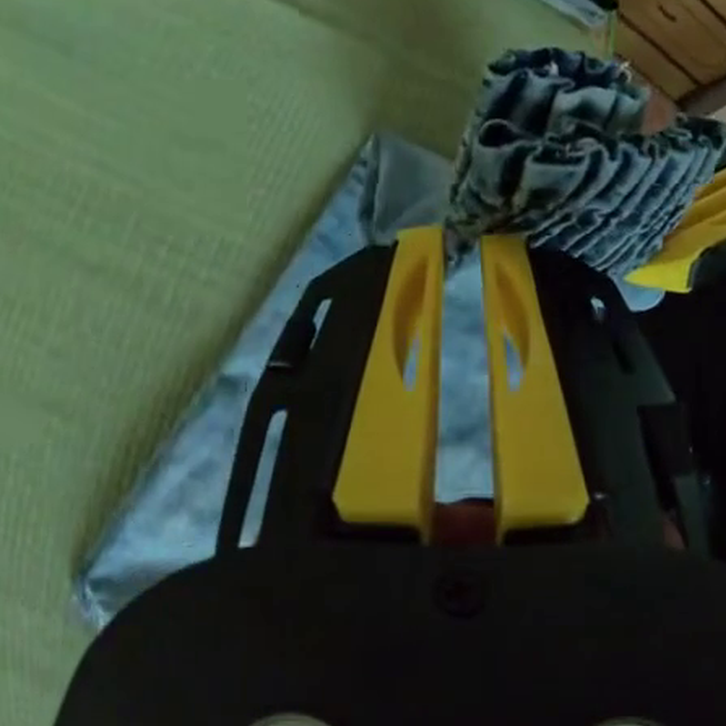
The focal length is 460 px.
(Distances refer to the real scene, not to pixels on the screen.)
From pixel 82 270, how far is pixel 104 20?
239mm

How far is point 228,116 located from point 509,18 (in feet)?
1.26

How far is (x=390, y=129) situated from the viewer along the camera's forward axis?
0.40m

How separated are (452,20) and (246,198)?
33.1 centimetres

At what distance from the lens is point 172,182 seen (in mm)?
347

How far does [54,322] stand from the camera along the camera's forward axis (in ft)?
1.05

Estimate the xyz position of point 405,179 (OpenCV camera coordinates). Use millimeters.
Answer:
(34, -158, 374)

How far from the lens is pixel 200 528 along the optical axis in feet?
1.11

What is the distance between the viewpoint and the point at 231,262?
362 millimetres

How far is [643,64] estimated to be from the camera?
132.3 centimetres

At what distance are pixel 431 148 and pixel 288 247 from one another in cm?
17.7

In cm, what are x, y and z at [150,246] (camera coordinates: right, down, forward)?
(-17.2, -8.4, 34.3)

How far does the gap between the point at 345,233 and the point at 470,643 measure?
343 mm

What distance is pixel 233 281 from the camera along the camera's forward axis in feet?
1.19

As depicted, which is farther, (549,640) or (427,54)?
(427,54)

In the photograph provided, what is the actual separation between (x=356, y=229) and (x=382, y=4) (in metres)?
0.28

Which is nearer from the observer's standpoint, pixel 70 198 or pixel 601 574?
pixel 601 574

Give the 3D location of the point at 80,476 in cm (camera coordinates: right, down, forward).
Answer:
(-21.8, 9.5, 32.4)

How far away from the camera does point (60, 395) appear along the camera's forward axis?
32.1cm

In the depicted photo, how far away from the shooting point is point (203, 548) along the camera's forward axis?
1.117 ft

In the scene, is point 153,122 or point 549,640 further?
point 153,122
